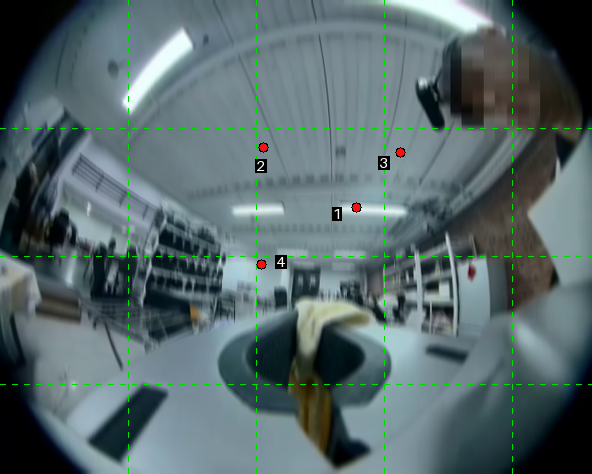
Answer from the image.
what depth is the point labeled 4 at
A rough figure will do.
Approx. 17 feet.
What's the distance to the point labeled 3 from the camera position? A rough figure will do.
Approx. 5 feet.
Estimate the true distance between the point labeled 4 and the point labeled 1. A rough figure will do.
Approx. 14 feet.
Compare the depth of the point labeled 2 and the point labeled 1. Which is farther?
The point labeled 1.
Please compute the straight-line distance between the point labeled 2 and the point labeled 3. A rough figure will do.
Approx. 6 feet.
